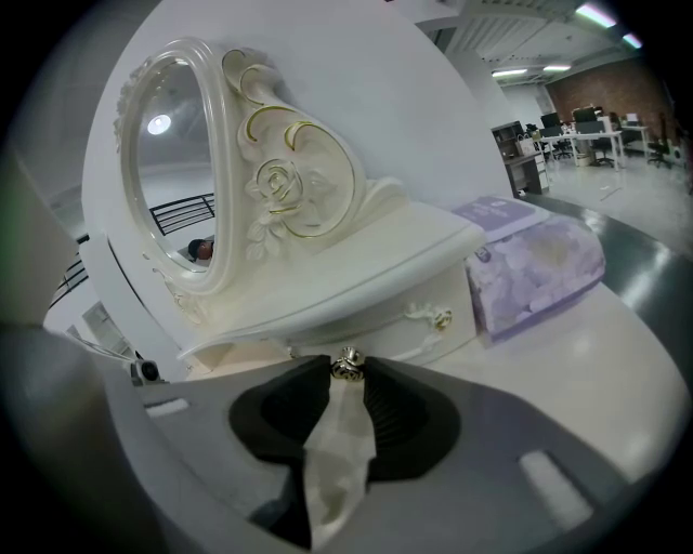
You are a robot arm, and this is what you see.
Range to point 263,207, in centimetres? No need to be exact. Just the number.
20

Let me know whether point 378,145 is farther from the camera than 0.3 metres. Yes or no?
no

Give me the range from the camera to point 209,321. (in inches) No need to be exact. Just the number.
15

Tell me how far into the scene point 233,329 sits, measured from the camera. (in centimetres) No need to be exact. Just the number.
14

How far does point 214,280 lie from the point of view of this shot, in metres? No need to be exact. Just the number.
0.27

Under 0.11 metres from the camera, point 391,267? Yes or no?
yes

